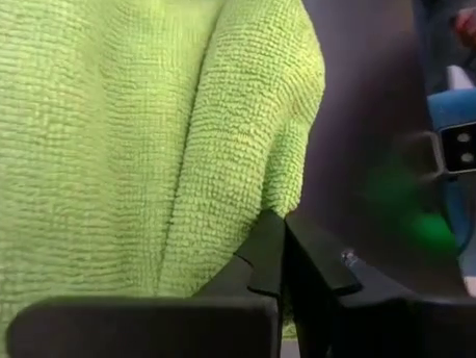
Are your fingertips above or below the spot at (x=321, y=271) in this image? above
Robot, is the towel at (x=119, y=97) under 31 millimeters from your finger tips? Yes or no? no
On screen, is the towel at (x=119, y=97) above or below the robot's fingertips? above
